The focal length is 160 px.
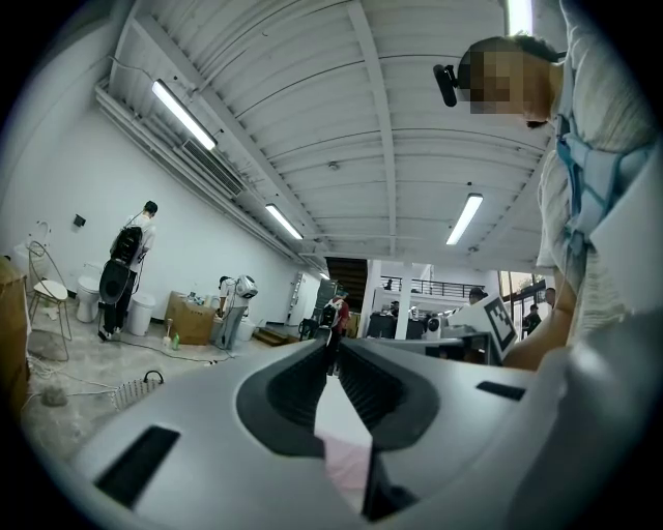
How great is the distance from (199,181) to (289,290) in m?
4.28

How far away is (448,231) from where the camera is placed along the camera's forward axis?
8.540 ft

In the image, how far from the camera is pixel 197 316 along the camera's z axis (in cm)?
190.4

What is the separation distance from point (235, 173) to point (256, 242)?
2131mm

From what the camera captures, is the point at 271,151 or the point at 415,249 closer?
the point at 271,151

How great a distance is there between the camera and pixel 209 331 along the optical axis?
2.08 meters

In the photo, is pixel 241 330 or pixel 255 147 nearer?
pixel 255 147

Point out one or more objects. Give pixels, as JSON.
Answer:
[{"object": "cloth", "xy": [346, 466]}]

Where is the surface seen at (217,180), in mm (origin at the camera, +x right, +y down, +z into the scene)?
(-2025, -1470, 2164)

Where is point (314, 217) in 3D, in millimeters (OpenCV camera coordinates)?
(-405, -1011, 3274)

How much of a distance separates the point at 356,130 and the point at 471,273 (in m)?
9.84

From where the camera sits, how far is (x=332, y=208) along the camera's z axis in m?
2.85

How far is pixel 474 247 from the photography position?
2.24 meters

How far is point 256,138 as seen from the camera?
1624mm

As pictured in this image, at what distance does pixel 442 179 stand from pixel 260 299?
487.9 centimetres

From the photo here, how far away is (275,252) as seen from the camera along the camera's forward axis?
4.68m

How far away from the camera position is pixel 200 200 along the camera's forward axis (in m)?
2.42

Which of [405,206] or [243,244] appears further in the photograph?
[243,244]
